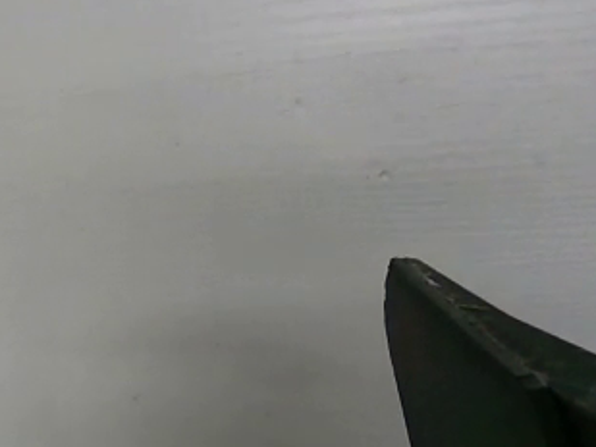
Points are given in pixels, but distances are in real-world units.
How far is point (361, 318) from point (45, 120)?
0.496ft

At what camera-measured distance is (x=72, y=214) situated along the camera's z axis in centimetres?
30.9

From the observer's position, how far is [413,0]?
0.277 meters

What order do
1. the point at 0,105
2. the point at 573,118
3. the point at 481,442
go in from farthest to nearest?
the point at 0,105
the point at 573,118
the point at 481,442

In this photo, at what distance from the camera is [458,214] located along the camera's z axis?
290 mm

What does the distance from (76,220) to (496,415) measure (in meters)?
0.242

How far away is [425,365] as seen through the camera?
128 millimetres

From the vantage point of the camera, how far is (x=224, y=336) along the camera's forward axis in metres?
0.311

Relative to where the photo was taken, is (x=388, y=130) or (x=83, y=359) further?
(x=83, y=359)

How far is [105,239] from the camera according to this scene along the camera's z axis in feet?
1.015

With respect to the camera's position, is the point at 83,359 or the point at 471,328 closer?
the point at 471,328

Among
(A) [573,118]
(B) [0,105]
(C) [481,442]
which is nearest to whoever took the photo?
(C) [481,442]

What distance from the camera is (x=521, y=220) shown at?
11.34 inches

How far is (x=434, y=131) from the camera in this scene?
28.5cm

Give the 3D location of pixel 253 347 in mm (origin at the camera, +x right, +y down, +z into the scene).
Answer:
(-19, 50, 311)

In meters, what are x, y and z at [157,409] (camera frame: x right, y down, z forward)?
(-0.060, 0.079, 0.322)

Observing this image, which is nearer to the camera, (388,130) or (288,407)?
(388,130)

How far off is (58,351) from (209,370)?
6.7 cm

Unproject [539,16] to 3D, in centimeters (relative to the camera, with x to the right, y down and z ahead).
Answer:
(8.3, -7.3, 27.3)

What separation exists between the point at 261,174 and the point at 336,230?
36 mm

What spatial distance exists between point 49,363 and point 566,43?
0.242m

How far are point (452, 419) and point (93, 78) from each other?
8.91 inches

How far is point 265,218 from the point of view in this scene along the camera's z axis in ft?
0.983
